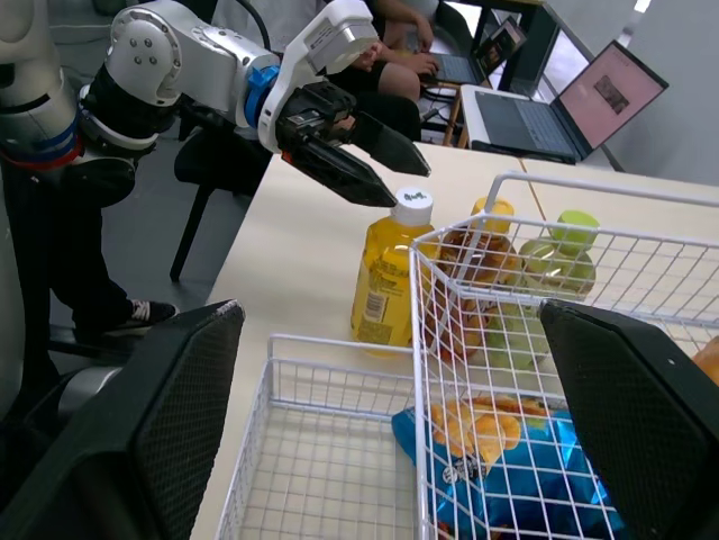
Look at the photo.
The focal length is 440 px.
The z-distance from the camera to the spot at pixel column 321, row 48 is 30.1cm.
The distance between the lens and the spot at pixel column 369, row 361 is 39.6cm.
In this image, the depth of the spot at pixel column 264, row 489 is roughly 30.5cm.
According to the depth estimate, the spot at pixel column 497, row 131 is 101.2cm from the camera.
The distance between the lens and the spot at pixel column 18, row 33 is 27.4cm.
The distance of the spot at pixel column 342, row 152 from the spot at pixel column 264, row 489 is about 24.2cm.
